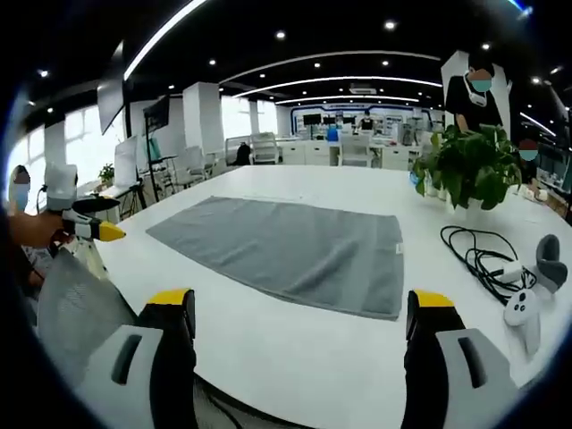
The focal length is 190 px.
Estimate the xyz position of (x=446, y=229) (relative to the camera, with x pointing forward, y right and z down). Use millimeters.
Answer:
(395, 411, 57)

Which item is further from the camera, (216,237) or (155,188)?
(155,188)

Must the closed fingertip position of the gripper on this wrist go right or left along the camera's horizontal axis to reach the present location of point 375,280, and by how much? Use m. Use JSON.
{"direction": "right", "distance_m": 0.125}

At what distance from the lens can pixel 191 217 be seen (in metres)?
0.572

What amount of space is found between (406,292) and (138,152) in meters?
5.056

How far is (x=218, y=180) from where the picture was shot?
104.8 centimetres

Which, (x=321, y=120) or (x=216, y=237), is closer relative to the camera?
(x=216, y=237)

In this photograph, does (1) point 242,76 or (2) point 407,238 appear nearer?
(2) point 407,238

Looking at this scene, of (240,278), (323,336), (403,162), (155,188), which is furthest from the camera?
(403,162)

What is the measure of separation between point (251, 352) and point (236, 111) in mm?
6737

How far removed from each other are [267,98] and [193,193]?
671.3cm

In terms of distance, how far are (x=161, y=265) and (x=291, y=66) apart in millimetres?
5267

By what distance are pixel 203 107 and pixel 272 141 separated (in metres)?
2.387

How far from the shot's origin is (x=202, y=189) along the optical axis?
2.953ft

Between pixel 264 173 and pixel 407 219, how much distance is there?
2.691 feet

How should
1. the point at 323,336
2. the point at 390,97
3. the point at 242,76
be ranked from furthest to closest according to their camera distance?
the point at 390,97
the point at 242,76
the point at 323,336

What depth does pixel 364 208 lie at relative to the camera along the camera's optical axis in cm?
55.4

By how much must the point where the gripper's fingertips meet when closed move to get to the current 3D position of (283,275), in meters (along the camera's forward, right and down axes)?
(0.192, -0.033, 0.064)

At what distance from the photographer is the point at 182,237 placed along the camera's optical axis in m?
0.452

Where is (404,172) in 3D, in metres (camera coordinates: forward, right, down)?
(0.964, 0.633, -0.208)

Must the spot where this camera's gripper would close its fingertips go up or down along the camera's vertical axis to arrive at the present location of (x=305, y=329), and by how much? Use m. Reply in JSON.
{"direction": "down", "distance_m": 0.107}

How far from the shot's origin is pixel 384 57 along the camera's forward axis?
2972 millimetres

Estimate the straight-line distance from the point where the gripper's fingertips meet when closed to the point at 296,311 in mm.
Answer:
152

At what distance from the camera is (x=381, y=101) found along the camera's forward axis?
5.537m

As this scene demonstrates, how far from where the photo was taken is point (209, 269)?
1.101 feet

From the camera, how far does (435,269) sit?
0.278 m

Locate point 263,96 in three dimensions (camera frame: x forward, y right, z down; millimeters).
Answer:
(6029, -1219, -4154)
